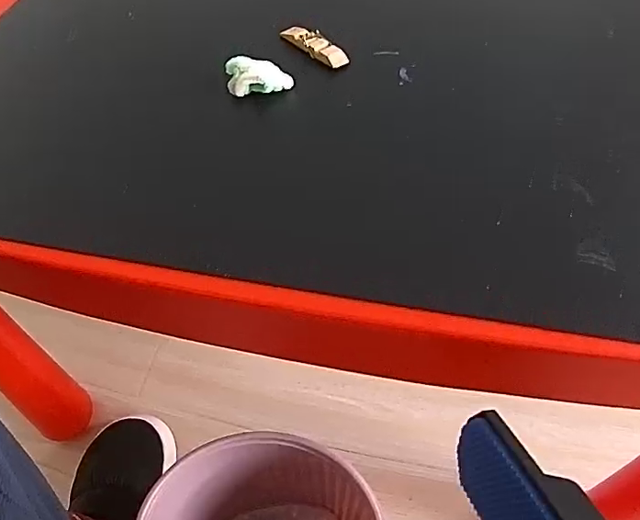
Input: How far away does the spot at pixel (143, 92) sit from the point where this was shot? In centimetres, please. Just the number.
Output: 33.4
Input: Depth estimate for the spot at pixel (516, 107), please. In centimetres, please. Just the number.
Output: 29.7
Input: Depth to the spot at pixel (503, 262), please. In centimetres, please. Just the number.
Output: 23.7
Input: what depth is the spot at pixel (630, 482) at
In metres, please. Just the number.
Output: 0.426
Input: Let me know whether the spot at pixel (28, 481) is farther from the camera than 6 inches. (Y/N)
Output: Y
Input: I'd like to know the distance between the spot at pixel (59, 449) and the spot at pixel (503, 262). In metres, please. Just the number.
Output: 0.650
